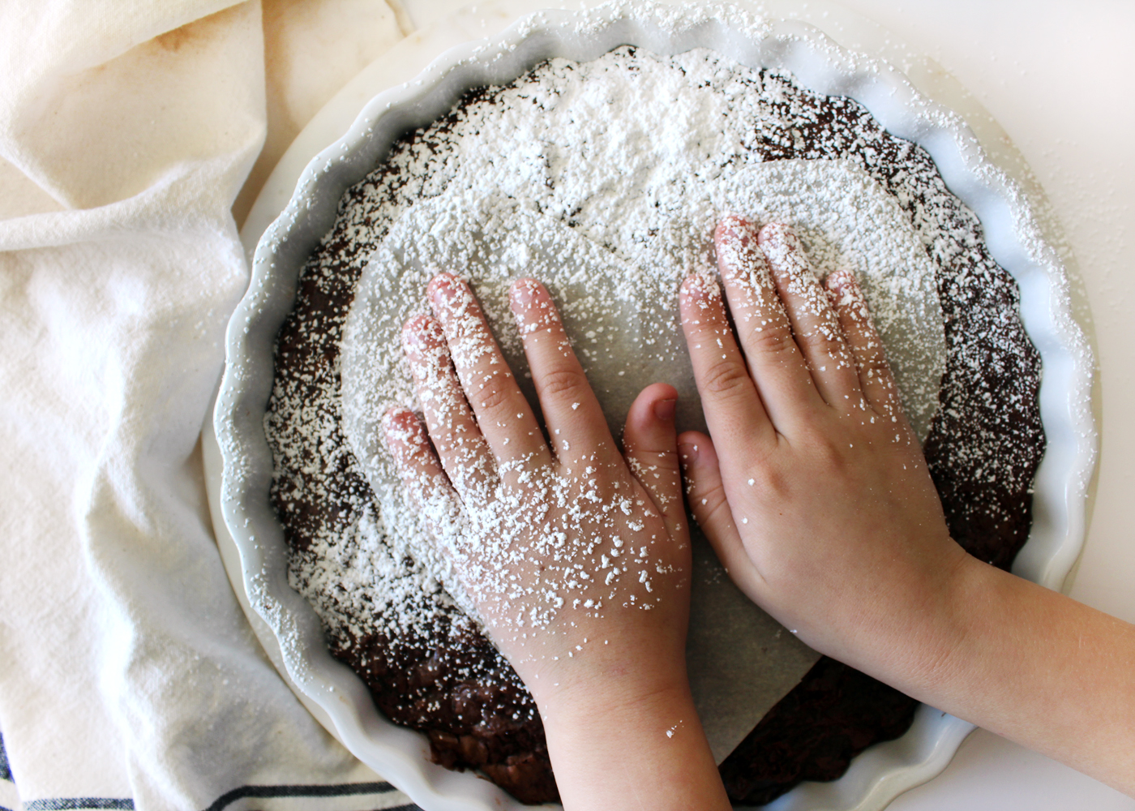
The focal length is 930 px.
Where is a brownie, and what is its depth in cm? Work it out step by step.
Position in the image: (459, 654)
Edges: (294, 564), (1038, 354)
Span in the image = sqrt((1038 - 294)**2 + (564 - 354)**2) = 773 px
Physical span ~ 22.5 cm
Distance from the camera = focal length * physical span / span in the image = 930 * 22.5 / 773 = 27.1 cm
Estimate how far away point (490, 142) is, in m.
0.270
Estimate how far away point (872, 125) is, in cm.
27.4
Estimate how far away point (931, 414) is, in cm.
26.4
